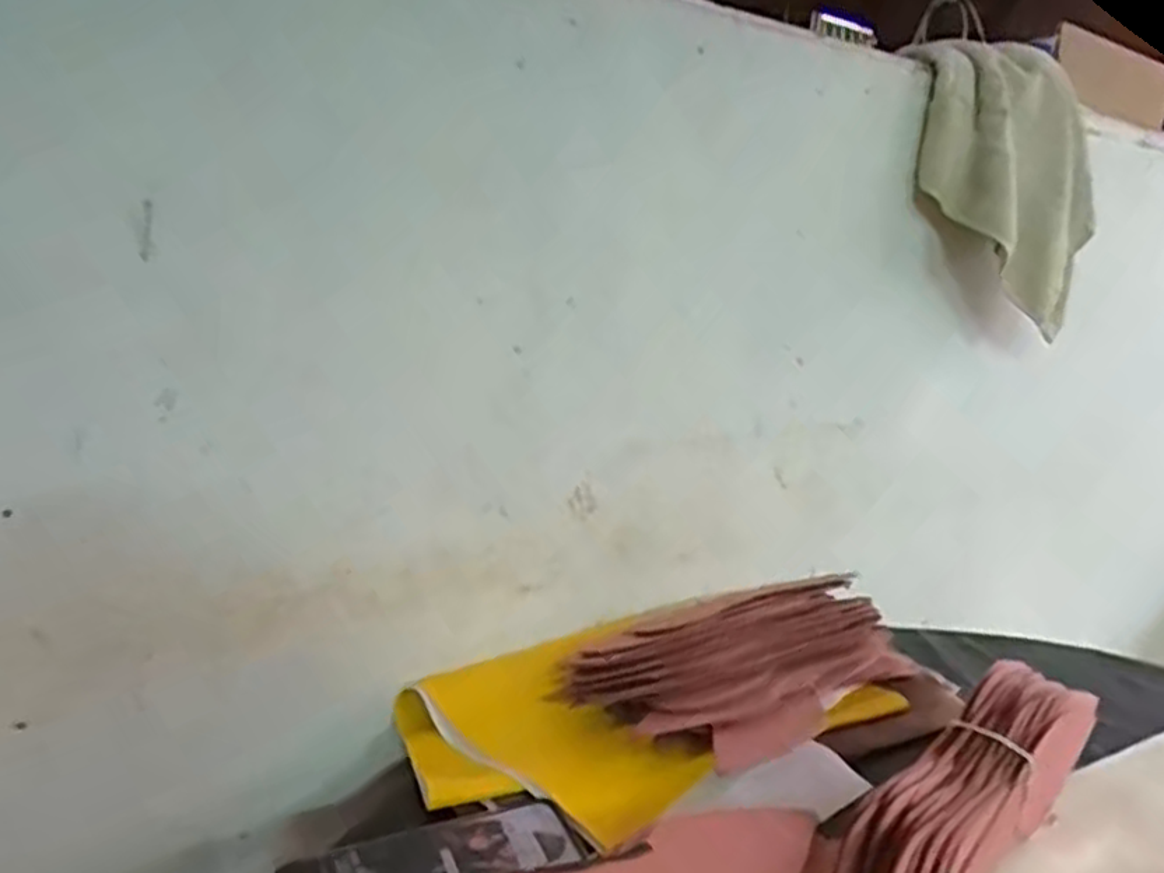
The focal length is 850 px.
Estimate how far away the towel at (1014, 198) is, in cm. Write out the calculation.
Edge pixels: (1012, 43), (1048, 342)
True size: about 29.7 cm
Size in the image = sqrt((1048 - 1012)^2 + (342 - 43)^2) = 301 px
Distance from the camera = focal length * true size / size in the image = 850 * 29.7 / 301 = 83.9 cm
